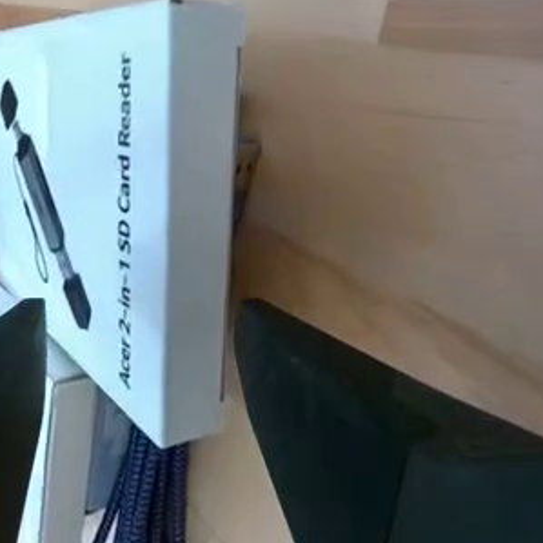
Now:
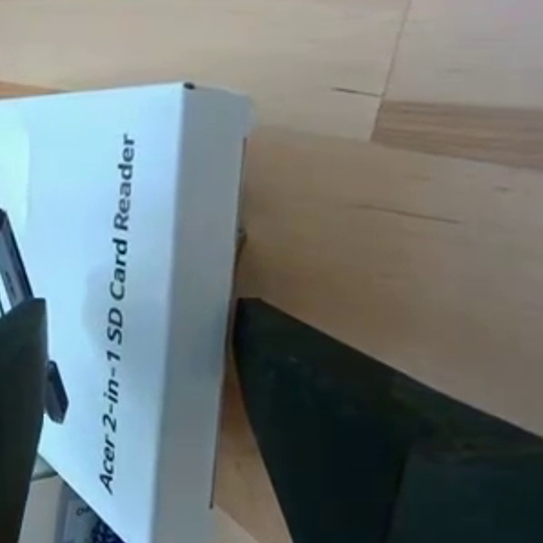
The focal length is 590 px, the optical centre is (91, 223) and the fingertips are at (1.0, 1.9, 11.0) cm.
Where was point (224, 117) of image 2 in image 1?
[213, 29]
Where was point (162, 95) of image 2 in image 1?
[153, 11]
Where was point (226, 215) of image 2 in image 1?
[221, 126]
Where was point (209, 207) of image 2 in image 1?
[203, 120]
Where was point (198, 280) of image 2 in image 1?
[195, 190]
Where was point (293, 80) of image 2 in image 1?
out of view
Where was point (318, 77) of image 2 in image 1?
out of view
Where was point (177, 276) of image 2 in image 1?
[174, 189]
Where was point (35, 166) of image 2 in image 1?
[52, 90]
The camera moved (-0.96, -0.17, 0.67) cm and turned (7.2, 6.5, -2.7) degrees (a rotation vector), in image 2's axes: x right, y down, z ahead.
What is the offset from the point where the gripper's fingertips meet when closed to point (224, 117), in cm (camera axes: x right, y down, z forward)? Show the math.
Match in image 1: (213, 29)
Lens distortion: small
Without the rotation = (213, 29) rotated by (-7.2, -6.5, 2.7) degrees = (149, 115)
Parallax in x = 149 - 224 = -75 px
Pixels from centre = 149 - 91 = 58 px
Depth = (focal length · move right - pixels from centre · move ahead) / parallax = (590 · (-0.96) - 58 · 0.67) / (-75) = (-566.4 - 38.86) / (-75) = -605.26 / (-75) = 8.1 cm
Right of the camera = (x - centre x) · depth / focal length = (224 - 91) · 8.1 / 590 = 1.8 cm
Down from the camera = (y - centre y) · depth / focal length = (117 - 223) · 8.1 / 590 = -1.5 cm
Offset = (right, down, depth) - fingertips = (1.8, -1.5, 8.1) - (1.0, 1.9, 11.0) = (0.8, -3.4, -2.9) cm
Is that point where the fingertips would close? no
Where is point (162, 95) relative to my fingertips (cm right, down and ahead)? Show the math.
Match in image 1: (153, 11)
Lens distortion: small
Without the rotation = (153, 11) rotated by (-7.2, -6.5, 2.7) degrees = (93, 94)
Parallax in x = 93 - 162 = -69 px
Pixels from centre = 93 - 91 = 2 px
Depth = (focal length · move right - pixels from centre · move ahead) / parallax = (590 · (-0.96) - 2 · 0.67) / (-69) = (-566.4 - 1.34) / (-69) = -567.74 / (-69) = 8.2 cm
Right of the camera = (x - centre x) · depth / focal length = (162 - 91) · 8.2 / 590 = 1.0 cm
Down from the camera = (y - centre y) · depth / focal length = (95 - 223) · 8.2 / 590 = -1.8 cm
Offset = (right, down, depth) - fingertips = (1.0, -1.8, 8.2) - (1.0, 1.9, 11.0) = (0.0, -3.7, -2.8) cm
Is that point where the fingertips would close? no
